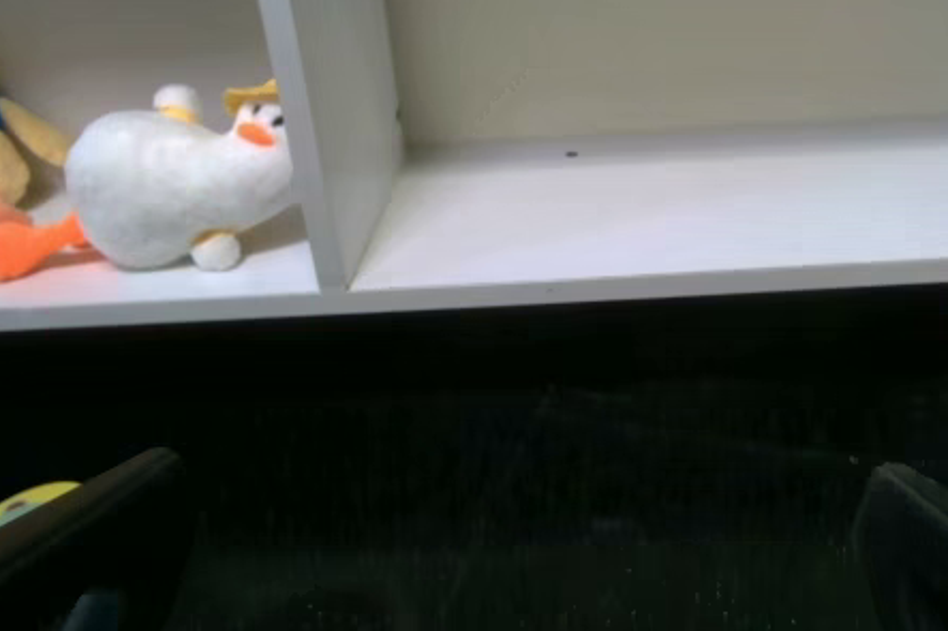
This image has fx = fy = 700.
To bring the white goose plush and the gripper together by moving only the gripper, which way should it go in the camera view: left or right?
left
If the white goose plush were removed, would the number of items to the left of the gripper, from the camera's view, go down?
yes
